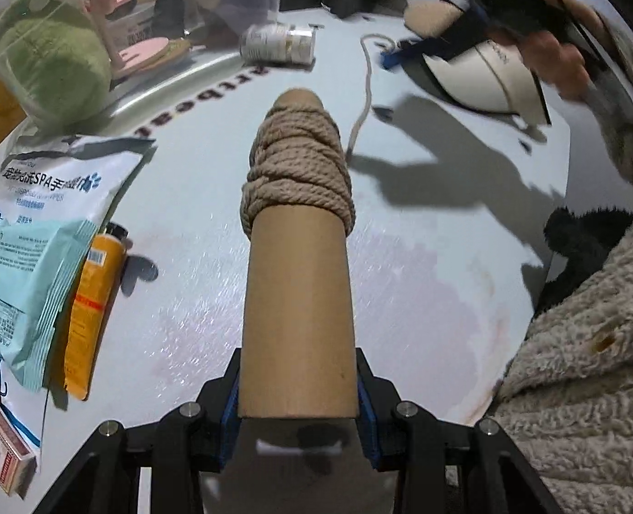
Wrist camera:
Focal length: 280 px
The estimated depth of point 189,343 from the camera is 0.137 metres.
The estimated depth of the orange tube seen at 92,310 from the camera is 0.124 metres.
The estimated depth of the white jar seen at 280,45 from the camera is 0.239 metres.
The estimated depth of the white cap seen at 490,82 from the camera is 0.247 metres.
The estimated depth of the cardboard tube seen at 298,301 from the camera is 0.086 metres.
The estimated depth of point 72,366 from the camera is 0.111 metres.
